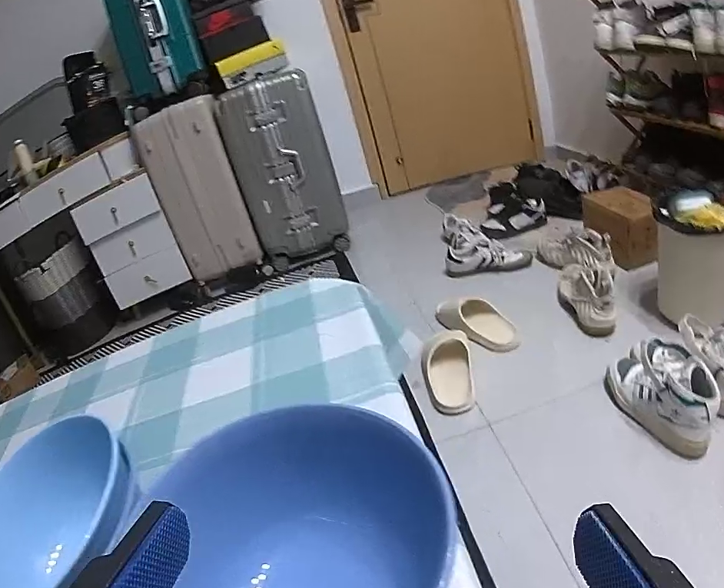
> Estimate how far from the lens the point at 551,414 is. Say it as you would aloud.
three feet
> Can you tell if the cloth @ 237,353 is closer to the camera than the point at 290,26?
yes
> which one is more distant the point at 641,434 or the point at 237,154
the point at 237,154
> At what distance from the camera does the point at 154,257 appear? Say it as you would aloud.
six feet
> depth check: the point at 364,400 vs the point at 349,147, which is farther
the point at 349,147
